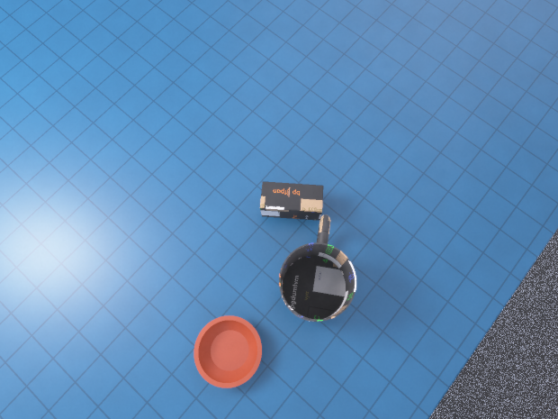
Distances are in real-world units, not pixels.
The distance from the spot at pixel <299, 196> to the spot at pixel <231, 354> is 176mm.
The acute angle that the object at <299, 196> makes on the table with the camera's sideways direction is 5 degrees.
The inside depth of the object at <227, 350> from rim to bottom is 13mm.
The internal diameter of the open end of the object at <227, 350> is 59mm.
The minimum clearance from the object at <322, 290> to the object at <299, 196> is 4mm.
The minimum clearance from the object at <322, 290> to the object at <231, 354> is 39mm.
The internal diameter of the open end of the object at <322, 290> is 69mm.
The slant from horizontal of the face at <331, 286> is 0 degrees.
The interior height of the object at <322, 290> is 62mm.
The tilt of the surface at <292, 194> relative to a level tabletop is 0 degrees.
